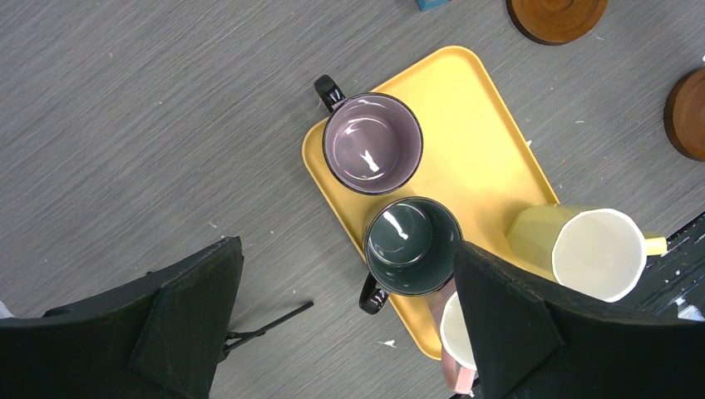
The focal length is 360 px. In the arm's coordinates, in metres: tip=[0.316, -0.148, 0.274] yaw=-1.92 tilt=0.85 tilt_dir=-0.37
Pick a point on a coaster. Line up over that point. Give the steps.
Coaster: at (551, 21)
Where the gripper would land: (343, 212)
Offset right in the picture ≈ 0.229 m
Offset up in the picture ≈ 0.211 m
Picture right, in the arm's axes = (cos(yaw), sin(yaw)) = (cos(-1.92), sin(-1.92)) = (-0.342, -0.940)
Picture up, in the arm's axes = (-sin(yaw), cos(yaw)) = (0.940, -0.342)
Move = offset right × picture right + offset up × picture up = 0.229 × (-0.342, -0.940) + 0.211 × (0.940, -0.342) = (0.120, -0.287) m
Target = tip + move = (0.316, -0.148) + (0.120, -0.287) = (0.436, -0.435) m
Distance to move = √(0.120² + (-0.287)²) = 0.311 m
Lined up before moving (within 0.02 m)? 0.311 ≥ 0.02, so no
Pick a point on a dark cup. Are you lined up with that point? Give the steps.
Dark cup: at (373, 139)
Where the gripper would land: (343, 212)
Offset right in the picture ≈ 0.034 m
Offset up in the picture ≈ 0.080 m
Picture right, in the arm's axes = (cos(yaw), sin(yaw)) = (cos(-1.92), sin(-1.92)) = (-0.342, -0.940)
Picture up, in the arm's axes = (-sin(yaw), cos(yaw)) = (0.940, -0.342)
Move = offset right × picture right + offset up × picture up = 0.034 × (-0.342, -0.940) + 0.080 × (0.940, -0.342) = (0.064, -0.059) m
Target = tip + move = (0.316, -0.148) + (0.064, -0.059) = (0.380, -0.207) m
Distance to move = √(0.064² + (-0.059)²) = 0.087 m
Lined up (within 0.02 m)? 0.087 ≥ 0.02, so no
